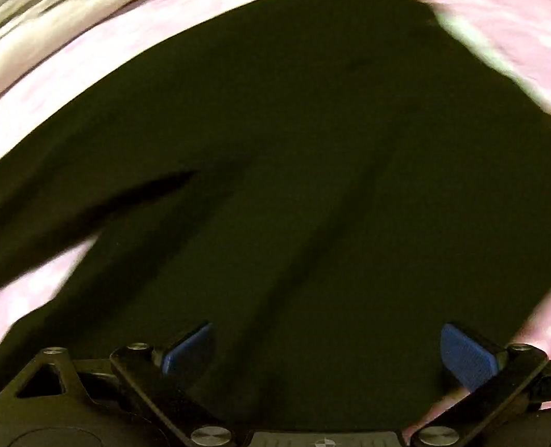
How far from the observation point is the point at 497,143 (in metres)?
0.229

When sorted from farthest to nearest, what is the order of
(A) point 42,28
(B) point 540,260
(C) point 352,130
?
(A) point 42,28, (C) point 352,130, (B) point 540,260

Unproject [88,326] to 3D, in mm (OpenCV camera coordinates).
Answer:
(-130, 70, 232)

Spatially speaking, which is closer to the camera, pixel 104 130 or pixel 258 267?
pixel 258 267

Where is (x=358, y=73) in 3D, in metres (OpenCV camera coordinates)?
(0.064, -0.119, 0.277)

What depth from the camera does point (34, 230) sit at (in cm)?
27.5

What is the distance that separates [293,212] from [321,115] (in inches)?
3.06

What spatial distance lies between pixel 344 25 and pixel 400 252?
21.7cm

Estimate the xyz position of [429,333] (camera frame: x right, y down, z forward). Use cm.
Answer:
(8.5, 6.2, 19.2)

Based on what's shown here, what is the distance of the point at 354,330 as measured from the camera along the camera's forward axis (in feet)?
0.655

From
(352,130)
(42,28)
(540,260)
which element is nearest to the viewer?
(540,260)

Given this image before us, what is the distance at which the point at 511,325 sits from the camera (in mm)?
187

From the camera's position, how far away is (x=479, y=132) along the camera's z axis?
0.769ft

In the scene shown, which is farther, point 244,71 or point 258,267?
point 244,71

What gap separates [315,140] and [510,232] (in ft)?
0.468

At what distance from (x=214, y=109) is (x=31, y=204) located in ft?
0.619

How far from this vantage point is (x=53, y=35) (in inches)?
18.02

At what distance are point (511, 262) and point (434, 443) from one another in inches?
7.36

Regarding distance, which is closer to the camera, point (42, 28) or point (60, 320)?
point (60, 320)

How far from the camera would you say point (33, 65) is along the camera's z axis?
0.469 meters

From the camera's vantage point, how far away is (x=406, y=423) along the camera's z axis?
0.177m

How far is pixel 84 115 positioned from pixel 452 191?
316 mm

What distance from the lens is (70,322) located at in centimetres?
23.3
